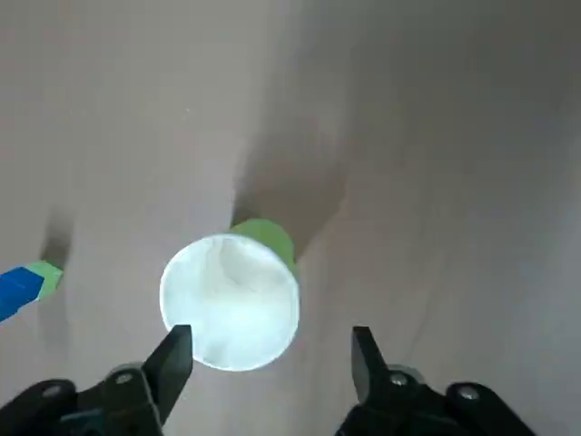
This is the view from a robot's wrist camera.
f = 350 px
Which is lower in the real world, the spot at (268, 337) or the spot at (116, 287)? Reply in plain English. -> Of the spot at (268, 337) and the spot at (116, 287), the spot at (116, 287) is lower.
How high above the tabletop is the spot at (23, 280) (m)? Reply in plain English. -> The spot at (23, 280) is 0.030 m above the tabletop.
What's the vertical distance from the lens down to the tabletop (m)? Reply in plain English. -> The lens's height over the tabletop is 0.249 m.
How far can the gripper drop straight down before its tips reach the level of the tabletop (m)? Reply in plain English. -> The fingertips are 0.108 m off the tabletop.
